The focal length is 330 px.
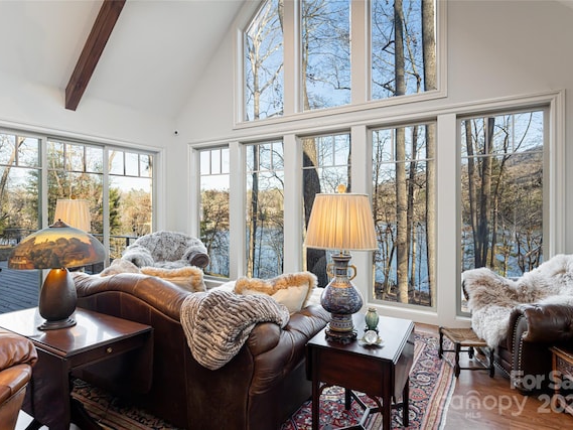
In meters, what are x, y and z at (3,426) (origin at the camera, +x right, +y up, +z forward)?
(-0.92, -0.69, 1.09)

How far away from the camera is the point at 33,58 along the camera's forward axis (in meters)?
3.96

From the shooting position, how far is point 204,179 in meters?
5.65

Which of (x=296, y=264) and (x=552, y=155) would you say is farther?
(x=296, y=264)

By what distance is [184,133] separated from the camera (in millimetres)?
5679

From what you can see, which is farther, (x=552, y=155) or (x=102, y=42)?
(x=102, y=42)

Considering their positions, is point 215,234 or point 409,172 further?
point 215,234

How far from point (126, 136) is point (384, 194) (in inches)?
154

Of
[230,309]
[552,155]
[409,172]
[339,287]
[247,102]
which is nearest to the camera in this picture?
[230,309]

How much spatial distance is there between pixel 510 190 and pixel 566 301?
1650 millimetres

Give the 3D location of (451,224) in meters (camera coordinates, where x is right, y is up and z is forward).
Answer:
(1.84, -0.10, 3.64)

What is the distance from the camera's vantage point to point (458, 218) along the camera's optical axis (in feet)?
12.0

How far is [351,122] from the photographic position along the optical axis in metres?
4.17

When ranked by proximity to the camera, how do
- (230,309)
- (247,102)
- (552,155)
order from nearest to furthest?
1. (230,309)
2. (552,155)
3. (247,102)

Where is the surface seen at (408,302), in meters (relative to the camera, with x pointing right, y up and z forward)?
(1.49, -1.07, 4.00)

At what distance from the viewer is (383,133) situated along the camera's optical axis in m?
4.14

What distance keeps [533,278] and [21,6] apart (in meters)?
5.81

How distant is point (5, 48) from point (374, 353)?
486 cm

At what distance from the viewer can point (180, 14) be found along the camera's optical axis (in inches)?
182

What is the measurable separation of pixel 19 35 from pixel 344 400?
494 centimetres

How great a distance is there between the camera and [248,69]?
205 inches

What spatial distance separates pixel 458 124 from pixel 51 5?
15.5 feet

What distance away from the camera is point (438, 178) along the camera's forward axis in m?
3.71
